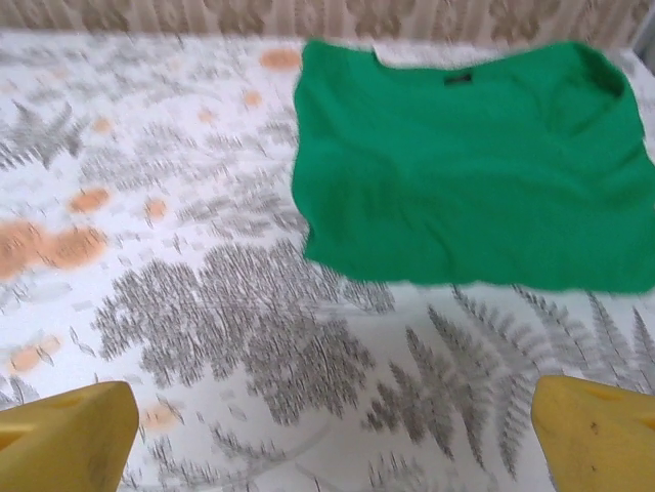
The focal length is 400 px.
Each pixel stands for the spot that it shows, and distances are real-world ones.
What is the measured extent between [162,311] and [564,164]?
22.7 cm

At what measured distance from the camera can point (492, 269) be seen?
0.681ft

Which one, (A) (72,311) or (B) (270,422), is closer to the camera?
(B) (270,422)

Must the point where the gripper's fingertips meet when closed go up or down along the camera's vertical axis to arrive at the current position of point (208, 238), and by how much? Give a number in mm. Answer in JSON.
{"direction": "up", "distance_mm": 40}

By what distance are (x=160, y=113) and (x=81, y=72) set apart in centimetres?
10.6

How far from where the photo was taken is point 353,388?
0.185 m

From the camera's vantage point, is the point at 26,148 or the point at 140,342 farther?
the point at 26,148

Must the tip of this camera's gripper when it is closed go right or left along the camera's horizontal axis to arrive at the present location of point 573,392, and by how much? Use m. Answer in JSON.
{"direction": "right", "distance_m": 0.048}

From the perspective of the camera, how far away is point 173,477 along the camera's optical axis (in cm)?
16.2

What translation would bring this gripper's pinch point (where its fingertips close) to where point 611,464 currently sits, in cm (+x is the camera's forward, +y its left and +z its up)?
(-2.3, -4.8, -0.3)

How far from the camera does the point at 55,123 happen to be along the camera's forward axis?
1.003 feet

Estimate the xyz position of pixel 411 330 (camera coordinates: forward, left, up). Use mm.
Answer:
(204, -41, -43)

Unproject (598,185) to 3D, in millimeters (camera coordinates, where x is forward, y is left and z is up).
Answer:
(206, -140, 32)

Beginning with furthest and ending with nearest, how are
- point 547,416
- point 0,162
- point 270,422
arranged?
point 0,162 → point 270,422 → point 547,416

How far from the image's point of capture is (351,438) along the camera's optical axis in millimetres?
172

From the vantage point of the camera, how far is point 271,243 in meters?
0.236

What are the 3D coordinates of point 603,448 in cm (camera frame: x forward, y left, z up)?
(7.2, -4.9, -3.7)

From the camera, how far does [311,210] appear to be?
0.672 ft

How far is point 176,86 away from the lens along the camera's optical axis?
33.9 centimetres

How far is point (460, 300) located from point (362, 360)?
6.3cm

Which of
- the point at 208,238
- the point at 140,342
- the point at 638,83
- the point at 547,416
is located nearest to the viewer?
the point at 547,416

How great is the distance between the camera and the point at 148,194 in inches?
10.26

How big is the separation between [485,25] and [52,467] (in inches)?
18.67

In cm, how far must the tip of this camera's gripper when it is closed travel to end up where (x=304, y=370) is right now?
10.1

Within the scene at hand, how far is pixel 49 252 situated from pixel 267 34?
307 millimetres

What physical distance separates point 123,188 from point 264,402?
0.174 metres

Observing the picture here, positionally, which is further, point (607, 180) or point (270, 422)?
point (607, 180)
